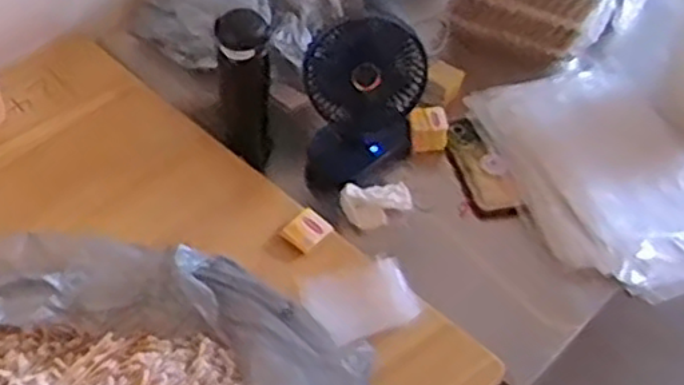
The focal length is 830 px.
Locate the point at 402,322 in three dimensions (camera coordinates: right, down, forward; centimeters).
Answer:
(6.0, 13.1, 84.6)

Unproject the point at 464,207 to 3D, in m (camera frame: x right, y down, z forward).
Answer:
(0.150, 0.019, 1.044)

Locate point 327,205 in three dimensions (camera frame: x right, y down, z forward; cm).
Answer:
(-1.9, 1.6, 108.4)

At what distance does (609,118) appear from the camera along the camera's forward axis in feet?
3.646

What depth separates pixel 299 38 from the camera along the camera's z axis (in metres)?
1.094

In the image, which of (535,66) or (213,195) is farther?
(535,66)

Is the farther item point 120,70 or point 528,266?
point 120,70

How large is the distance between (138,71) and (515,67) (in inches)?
22.61

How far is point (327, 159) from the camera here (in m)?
1.063

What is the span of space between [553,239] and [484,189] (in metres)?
0.113

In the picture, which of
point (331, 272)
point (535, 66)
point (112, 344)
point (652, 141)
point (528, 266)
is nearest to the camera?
point (112, 344)

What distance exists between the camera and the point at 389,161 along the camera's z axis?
1.083 metres

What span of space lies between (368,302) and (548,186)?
12.23 inches

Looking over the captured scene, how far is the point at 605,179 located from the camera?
102.8 cm

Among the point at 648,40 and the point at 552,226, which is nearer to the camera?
the point at 552,226

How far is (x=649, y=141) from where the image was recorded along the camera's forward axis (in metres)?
1.098

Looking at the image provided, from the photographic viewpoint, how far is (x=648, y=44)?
1.372 m

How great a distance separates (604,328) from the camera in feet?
4.515

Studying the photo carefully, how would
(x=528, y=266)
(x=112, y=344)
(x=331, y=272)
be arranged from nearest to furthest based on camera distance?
(x=112, y=344)
(x=331, y=272)
(x=528, y=266)

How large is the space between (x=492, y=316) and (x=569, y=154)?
226mm

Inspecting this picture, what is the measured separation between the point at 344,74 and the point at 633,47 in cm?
57.7

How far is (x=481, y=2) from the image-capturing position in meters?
1.254

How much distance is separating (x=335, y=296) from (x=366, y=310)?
0.035 m
